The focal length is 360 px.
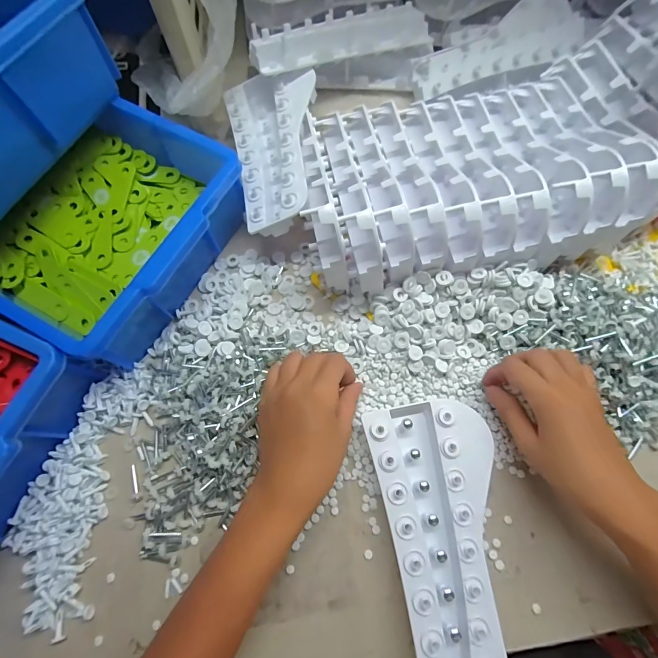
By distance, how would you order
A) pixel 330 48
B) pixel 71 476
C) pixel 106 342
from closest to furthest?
pixel 106 342
pixel 71 476
pixel 330 48

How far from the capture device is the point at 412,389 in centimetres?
38.1

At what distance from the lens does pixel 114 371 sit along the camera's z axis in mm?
376

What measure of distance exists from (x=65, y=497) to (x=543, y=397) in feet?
1.432

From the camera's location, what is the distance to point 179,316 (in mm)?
404

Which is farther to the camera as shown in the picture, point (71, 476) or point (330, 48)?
point (330, 48)

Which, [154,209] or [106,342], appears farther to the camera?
[154,209]

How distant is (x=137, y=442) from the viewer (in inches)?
14.29

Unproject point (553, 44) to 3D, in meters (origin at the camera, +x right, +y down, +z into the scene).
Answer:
(0.292, -0.370, 0.464)

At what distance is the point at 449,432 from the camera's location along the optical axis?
33.5 centimetres

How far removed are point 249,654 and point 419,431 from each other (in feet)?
0.788

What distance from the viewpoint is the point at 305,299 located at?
0.413 metres

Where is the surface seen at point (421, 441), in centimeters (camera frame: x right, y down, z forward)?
(9.2, 11.2, 35.5)

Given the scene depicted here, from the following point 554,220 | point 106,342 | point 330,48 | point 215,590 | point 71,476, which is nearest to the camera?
point 215,590

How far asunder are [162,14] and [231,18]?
0.079m

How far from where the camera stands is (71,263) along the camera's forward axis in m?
0.375

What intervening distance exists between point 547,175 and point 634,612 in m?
0.413

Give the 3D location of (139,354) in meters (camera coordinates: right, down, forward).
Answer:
(-0.203, 0.027, 0.383)

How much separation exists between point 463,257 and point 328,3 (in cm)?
41.3

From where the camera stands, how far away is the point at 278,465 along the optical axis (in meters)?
0.284

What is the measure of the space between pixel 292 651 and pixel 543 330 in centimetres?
38.5

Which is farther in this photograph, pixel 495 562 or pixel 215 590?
pixel 495 562

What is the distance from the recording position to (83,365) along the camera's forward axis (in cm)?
35.8
